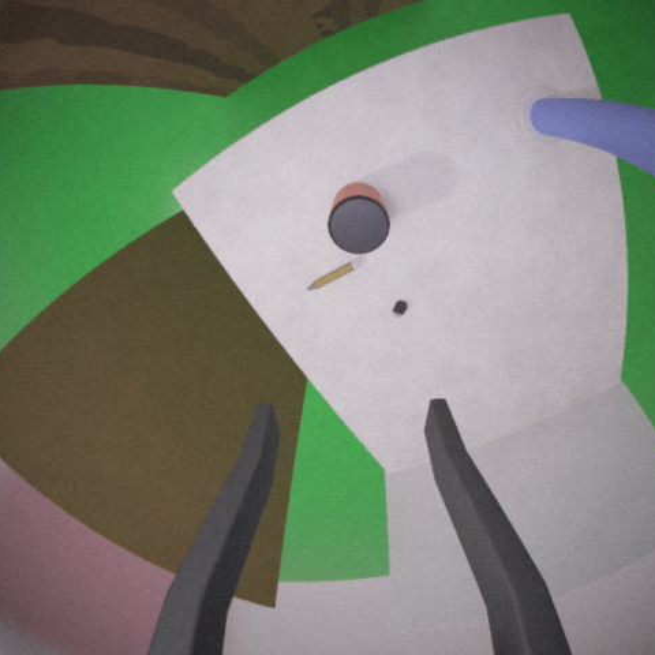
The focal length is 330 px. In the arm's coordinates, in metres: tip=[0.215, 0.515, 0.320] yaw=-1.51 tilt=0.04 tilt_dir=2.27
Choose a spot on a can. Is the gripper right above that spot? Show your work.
Can: at (358, 219)
Spot straight below the gripper: (354, 227)
Offset right in the image ≈ 0.005 m
Offset up in the image ≈ 0.011 m
Image right, in the arm's axes = (cos(yaw), sin(yaw)) = (cos(-1.51), sin(-1.51)) = (0.061, -0.998)
Image up, in the arm's axes = (-sin(yaw), cos(yaw)) = (0.998, 0.061)
Move = offset right · image right + offset up · image up = 0.005 · (0.061, -0.998) + 0.011 · (0.998, 0.061) = (0.011, -0.004) m
New position = tip + move = (0.215, 0.515) + (0.011, -0.004) = (0.226, 0.511) m
Length of the move = √(0.011² + (-0.004)²) = 0.012 m
Lined up (within 0.02 m)? 0.012 < 0.02, so yes
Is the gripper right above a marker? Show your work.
Marker: at (335, 274)
Spot straight below the gripper: (354, 227)
Offset right in the image ≈ -0.032 m
Offset up in the image ≈ -0.105 m
Image right, in the arm's axes = (cos(yaw), sin(yaw)) = (cos(-1.51), sin(-1.51)) = (0.061, -0.998)
Image up, in the arm's axes = (-sin(yaw), cos(yaw)) = (0.998, 0.061)
Move = offset right · image right + offset up · image up = -0.032 · (0.061, -0.998) + (-0.105) · (0.998, 0.061) = (-0.107, 0.026) m
New position = tip + move = (0.215, 0.515) + (-0.107, 0.026) = (0.108, 0.541) m
Length of the move = √((-0.107)² + 0.026²) = 0.110 m
Lined up (within 0.02 m)? 0.110 ≥ 0.02, so no
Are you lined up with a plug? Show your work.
Plug: at (400, 309)
Spot straight below the gripper: (354, 227)
Offset right in the image ≈ 0.075 m
Offset up in the image ≈ -0.173 m
Image right, in the arm's axes = (cos(yaw), sin(yaw)) = (cos(-1.51), sin(-1.51)) = (0.061, -0.998)
Image up, in the arm's axes = (-sin(yaw), cos(yaw)) = (0.998, 0.061)
Move = offset right · image right + offset up · image up = 0.075 · (0.061, -0.998) + (-0.173) · (0.998, 0.061) = (-0.168, -0.085) m
New position = tip + move = (0.215, 0.515) + (-0.168, -0.085) = (0.047, 0.430) m
Length of the move = √((-0.168)² + (-0.085)²) = 0.188 m
Lined up (within 0.02 m)? 0.188 ≥ 0.02, so no
